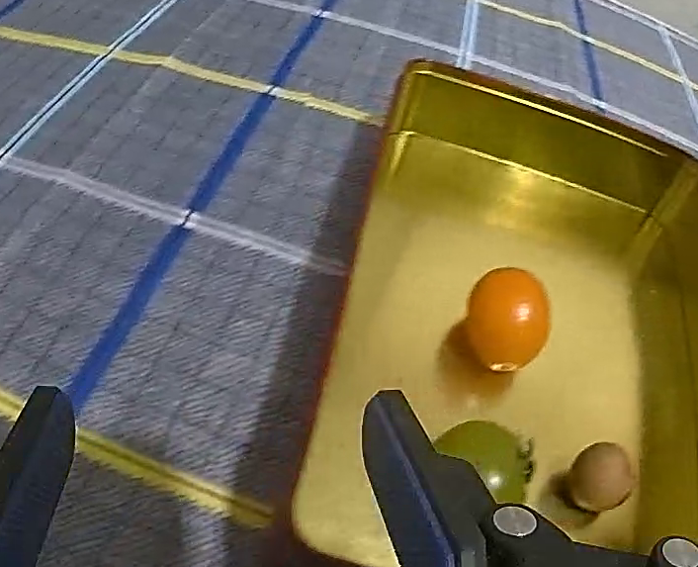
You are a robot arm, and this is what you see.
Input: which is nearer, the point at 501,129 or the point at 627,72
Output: point at 501,129
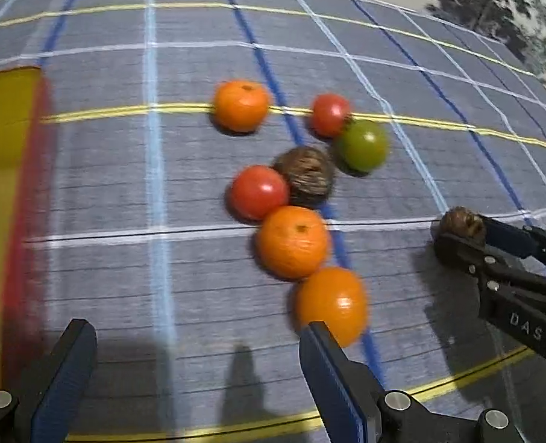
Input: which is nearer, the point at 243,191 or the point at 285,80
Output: point at 243,191
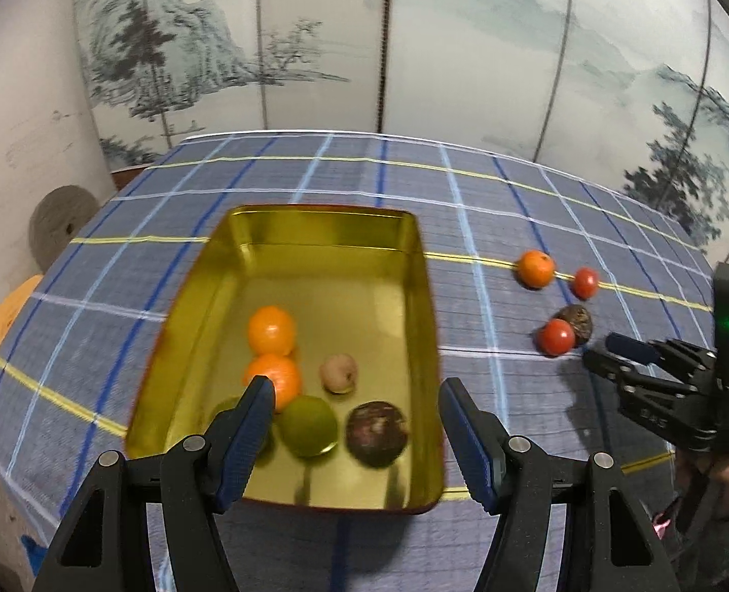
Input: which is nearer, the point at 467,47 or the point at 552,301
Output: point at 552,301
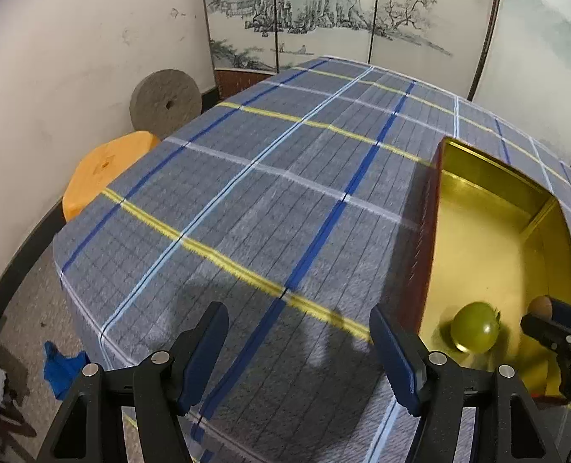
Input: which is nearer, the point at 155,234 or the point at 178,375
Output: point at 178,375
